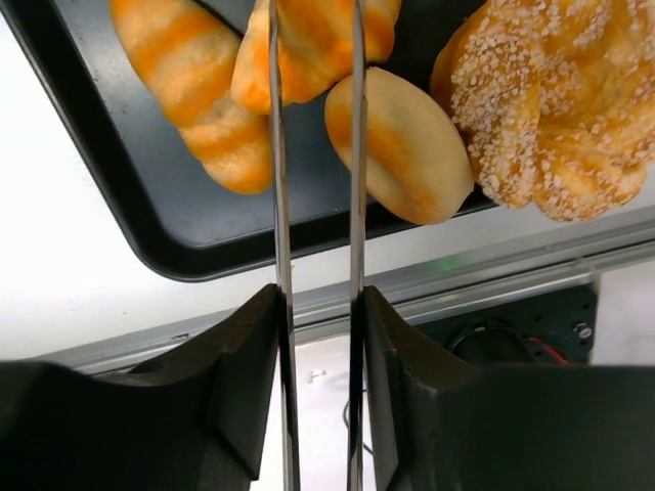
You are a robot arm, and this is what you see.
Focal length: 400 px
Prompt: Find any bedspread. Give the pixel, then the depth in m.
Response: The camera can't see the bedspread from here.

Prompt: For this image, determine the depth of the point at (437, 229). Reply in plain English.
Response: Its depth is about 0.299 metres.

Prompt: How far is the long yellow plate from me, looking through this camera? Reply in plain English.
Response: I'd need a view that shows the long yellow plate, and this one doesn't.

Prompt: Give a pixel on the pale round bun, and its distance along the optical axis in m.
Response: (404, 149), 0.192 metres

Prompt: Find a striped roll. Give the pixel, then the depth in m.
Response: (194, 78), 0.206 metres

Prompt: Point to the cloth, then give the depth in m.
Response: This photo doesn't show any cloth.

